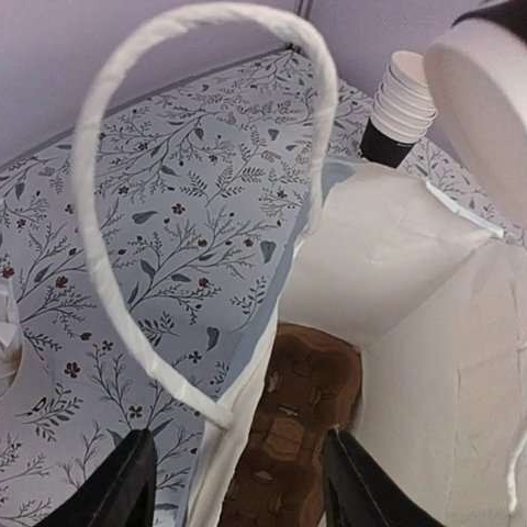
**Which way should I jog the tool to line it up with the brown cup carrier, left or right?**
right

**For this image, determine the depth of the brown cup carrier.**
around 35.8 cm

